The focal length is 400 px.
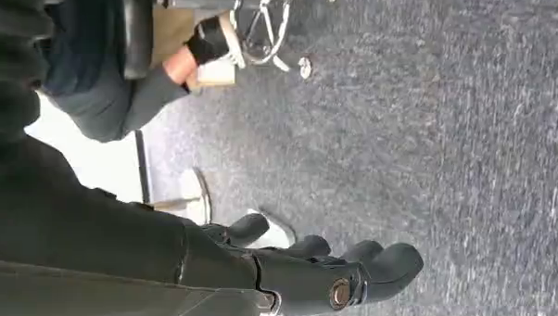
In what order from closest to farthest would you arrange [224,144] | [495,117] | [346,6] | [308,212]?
1. [495,117]
2. [346,6]
3. [308,212]
4. [224,144]

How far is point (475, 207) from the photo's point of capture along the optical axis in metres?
0.69

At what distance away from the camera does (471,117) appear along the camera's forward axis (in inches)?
26.27

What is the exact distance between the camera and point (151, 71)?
3.751 ft

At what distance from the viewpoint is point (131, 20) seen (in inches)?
32.02

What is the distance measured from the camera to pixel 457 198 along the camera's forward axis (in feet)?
2.38

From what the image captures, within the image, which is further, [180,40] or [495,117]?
[180,40]

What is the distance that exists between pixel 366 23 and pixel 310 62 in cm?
24.1

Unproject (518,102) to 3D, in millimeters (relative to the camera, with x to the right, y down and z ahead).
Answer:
(372, -86, 589)

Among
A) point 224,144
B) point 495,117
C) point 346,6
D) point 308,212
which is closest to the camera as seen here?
point 495,117

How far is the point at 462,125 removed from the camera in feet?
2.25

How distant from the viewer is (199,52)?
1.13 metres

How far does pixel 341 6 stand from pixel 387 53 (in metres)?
0.19

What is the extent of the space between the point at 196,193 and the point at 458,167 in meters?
1.70

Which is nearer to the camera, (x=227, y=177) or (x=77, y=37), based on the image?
(x=77, y=37)

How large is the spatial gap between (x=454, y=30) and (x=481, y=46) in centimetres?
6.1

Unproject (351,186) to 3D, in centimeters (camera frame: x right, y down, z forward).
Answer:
(18.5, 7.2, 100.5)

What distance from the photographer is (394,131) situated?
83.7 centimetres

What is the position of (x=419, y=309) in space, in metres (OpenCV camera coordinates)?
(0.311, 0.335, 0.874)

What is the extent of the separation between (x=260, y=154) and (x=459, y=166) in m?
0.84

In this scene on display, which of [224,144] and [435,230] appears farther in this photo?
[224,144]

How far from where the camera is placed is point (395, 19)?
0.78 meters

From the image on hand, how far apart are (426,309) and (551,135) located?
0.48 m
